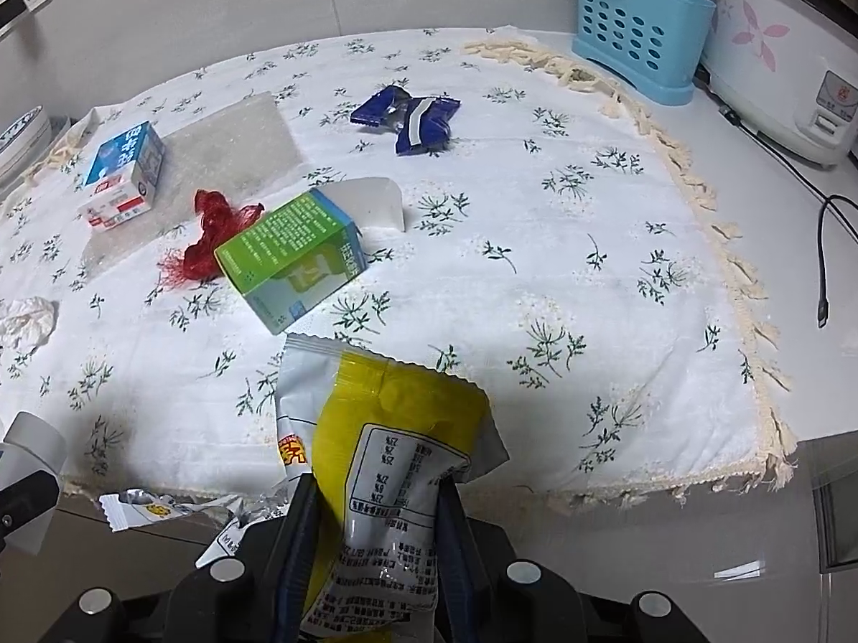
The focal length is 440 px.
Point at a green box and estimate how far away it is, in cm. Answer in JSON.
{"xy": [299, 253], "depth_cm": 23.0}
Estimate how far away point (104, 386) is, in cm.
27.6
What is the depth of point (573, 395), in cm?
22.4
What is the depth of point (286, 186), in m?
0.329
